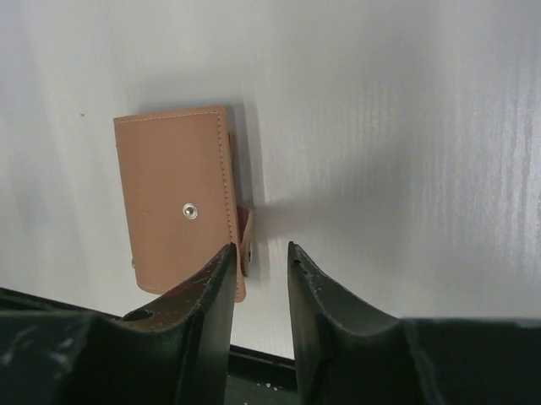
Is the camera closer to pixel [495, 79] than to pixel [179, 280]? Yep
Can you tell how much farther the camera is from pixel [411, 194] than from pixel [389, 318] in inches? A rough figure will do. Approximately 3 in
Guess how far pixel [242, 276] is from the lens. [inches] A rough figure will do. Approximately 7 in
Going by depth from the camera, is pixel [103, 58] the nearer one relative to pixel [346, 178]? Nope
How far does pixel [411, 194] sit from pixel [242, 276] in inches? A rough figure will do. Approximately 4 in
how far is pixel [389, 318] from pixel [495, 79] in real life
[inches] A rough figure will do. Approximately 4 in
